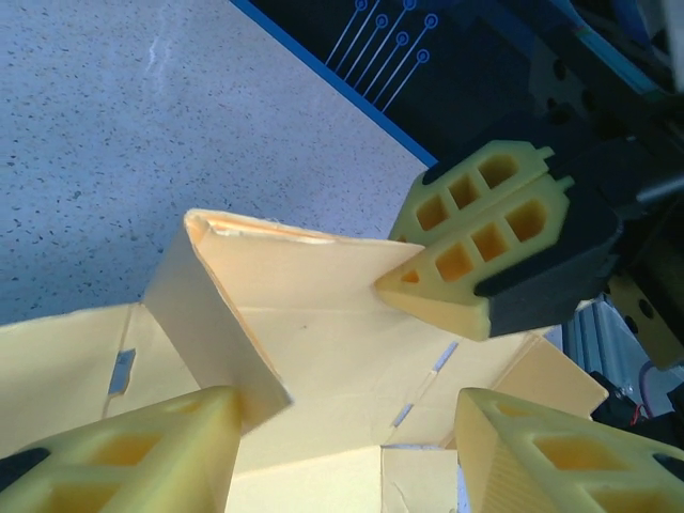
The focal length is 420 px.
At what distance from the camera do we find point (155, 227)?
0.28m

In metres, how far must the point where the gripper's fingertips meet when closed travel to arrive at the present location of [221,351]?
0.03

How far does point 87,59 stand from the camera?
0.34 metres

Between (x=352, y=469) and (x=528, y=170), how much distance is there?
0.19 metres

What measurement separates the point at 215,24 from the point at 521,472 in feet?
1.85

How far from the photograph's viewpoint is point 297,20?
1.998 ft

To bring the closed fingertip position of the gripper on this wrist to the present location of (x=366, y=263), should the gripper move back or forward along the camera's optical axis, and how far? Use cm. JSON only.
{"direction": "forward", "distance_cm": 3.3}

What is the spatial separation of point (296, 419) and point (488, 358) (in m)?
0.10

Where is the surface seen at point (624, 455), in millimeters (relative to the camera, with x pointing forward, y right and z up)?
(62, 43, -30)

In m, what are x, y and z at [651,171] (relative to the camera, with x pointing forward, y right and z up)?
(0.102, 0.077, 0.021)

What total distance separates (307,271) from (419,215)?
0.147 ft

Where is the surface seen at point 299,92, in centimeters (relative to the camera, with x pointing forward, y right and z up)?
(50.4, -5.1, 19.8)

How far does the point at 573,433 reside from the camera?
6.9 centimetres

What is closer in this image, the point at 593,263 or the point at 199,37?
the point at 593,263

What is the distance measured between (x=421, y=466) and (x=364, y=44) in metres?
0.55

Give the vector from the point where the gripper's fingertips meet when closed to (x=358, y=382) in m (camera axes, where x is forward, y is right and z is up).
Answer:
(0.090, 0.006, -0.021)

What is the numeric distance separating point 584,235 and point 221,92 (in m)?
0.39

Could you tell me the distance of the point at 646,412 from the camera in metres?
0.48

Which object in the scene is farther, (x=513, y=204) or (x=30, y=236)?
(x=30, y=236)

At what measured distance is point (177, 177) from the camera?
1.029 feet

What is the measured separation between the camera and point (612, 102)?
0.11 metres

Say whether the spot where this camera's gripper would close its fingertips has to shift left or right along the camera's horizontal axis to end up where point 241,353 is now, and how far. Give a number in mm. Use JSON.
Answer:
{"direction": "left", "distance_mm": 22}

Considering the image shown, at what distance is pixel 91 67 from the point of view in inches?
13.25

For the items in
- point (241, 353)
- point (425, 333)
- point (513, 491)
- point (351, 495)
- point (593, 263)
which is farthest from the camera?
point (351, 495)

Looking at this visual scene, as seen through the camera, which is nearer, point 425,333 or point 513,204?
point 513,204

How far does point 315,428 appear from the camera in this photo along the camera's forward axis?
198 mm

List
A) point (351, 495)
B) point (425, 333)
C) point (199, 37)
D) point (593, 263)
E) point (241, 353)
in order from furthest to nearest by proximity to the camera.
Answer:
point (199, 37) > point (351, 495) > point (425, 333) > point (593, 263) > point (241, 353)
